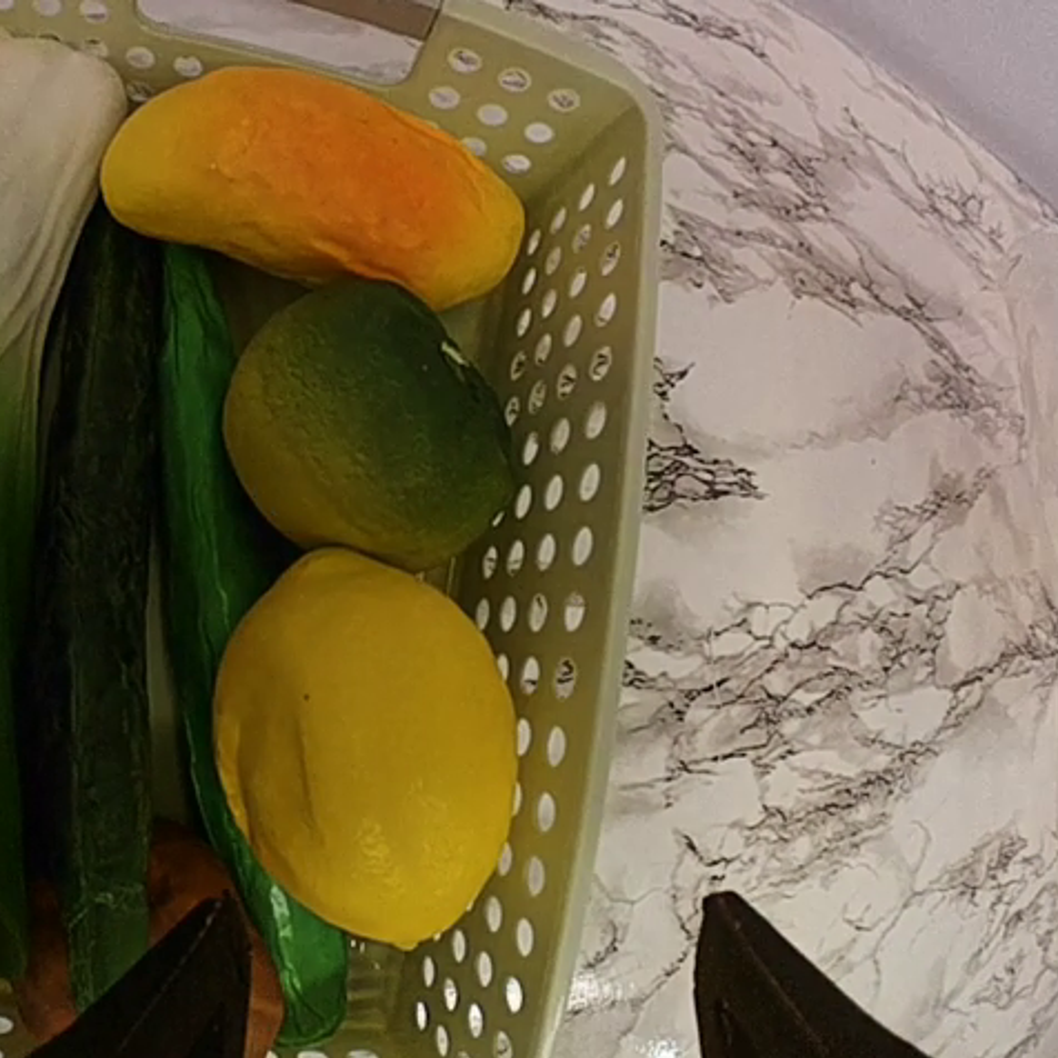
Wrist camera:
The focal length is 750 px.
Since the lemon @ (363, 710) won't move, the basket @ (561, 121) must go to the left in the image to meet it.
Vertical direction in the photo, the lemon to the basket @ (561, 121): up.
